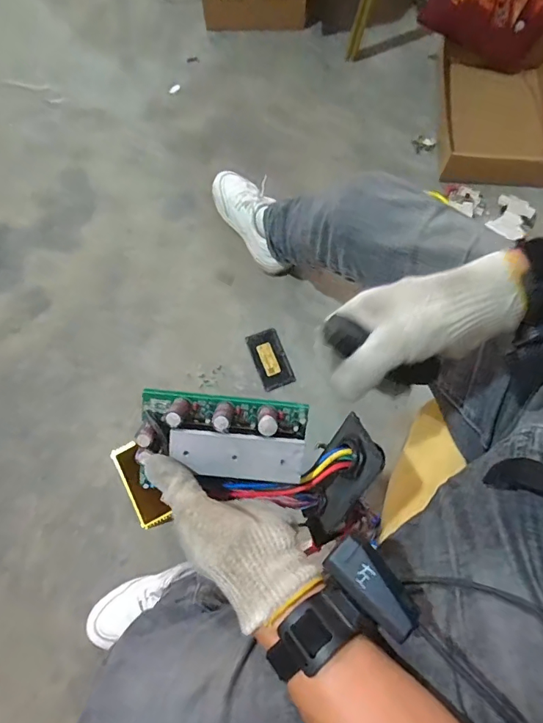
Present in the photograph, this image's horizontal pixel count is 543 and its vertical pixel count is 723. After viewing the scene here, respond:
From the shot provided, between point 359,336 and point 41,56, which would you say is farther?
point 41,56

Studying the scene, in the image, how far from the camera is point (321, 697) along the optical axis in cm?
28.1

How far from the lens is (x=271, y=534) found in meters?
0.34

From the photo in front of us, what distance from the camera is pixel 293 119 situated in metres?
1.01

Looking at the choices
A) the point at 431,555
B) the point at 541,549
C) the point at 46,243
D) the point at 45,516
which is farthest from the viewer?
the point at 46,243

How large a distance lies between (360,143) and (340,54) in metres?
0.20

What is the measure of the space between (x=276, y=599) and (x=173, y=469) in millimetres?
121

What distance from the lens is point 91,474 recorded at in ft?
2.69

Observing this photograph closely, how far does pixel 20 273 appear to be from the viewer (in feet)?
3.04

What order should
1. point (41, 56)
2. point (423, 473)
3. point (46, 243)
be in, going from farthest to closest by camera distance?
point (41, 56)
point (46, 243)
point (423, 473)

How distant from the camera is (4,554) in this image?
776 mm

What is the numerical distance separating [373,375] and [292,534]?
138 mm

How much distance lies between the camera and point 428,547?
0.38 meters

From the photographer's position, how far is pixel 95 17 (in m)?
1.12

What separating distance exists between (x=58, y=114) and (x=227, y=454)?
0.97 metres

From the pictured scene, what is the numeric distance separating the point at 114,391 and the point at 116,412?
40 millimetres

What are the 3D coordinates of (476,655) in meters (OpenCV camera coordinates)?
(0.140, 0.202, 0.308)

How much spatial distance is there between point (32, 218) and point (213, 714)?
967 mm

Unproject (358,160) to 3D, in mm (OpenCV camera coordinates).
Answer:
(194, -447, 1000)

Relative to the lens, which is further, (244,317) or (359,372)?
(244,317)

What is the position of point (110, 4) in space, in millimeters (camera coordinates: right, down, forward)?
(-390, -866, 1088)

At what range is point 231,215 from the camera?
0.90 m
